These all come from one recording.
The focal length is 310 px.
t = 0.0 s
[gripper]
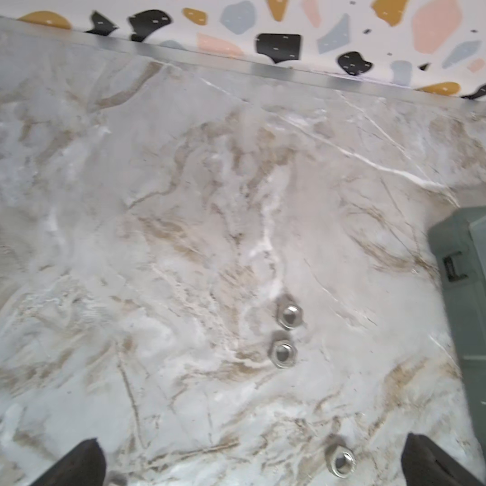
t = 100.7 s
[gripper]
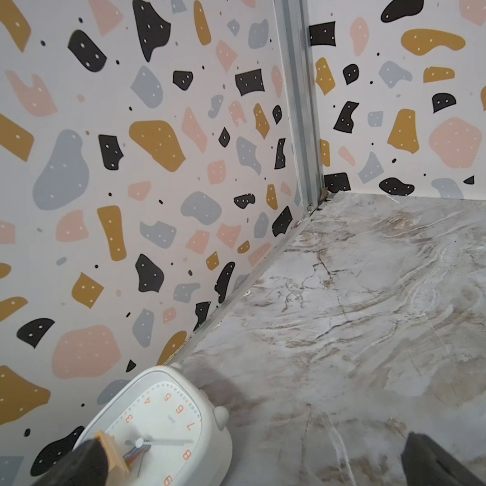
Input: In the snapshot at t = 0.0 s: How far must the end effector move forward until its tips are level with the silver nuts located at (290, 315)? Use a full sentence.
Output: Along the tool axis, the silver nuts located at (290, 315) sits beyond the tool tip by 19.5 cm.
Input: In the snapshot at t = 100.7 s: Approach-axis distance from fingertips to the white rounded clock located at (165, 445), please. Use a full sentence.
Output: The approach depth from the fingertips to the white rounded clock located at (165, 445) is about 7.2 cm.
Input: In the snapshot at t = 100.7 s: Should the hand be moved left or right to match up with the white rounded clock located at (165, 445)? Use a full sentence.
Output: With the gripper as reference, the white rounded clock located at (165, 445) sits to the left.
